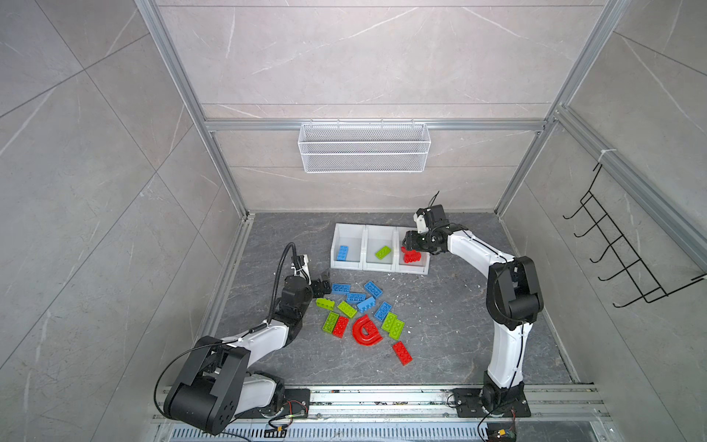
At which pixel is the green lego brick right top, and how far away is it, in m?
(382, 253), 1.077 m
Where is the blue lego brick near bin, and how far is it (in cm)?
(342, 253), 106.6 cm
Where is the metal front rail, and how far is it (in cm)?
(298, 414), 72.8 cm
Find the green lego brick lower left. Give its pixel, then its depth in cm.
(329, 322), 88.7 cm
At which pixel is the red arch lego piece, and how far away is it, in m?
(364, 331), 0.886 m
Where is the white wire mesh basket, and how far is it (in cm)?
(321, 151), 95.6 cm
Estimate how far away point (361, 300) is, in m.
0.941
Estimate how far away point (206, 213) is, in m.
0.987
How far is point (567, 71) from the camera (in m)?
0.823
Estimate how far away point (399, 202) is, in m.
1.223
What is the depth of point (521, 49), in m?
0.776
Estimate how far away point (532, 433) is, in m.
0.711
